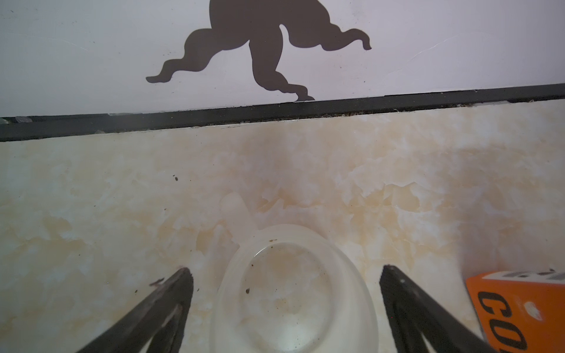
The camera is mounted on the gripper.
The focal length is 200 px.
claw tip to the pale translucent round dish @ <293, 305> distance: 89 millimetres.
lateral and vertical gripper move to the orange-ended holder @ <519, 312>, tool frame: Right: 163 millimetres / down: 58 millimetres.
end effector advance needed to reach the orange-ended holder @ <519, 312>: 17 millimetres.
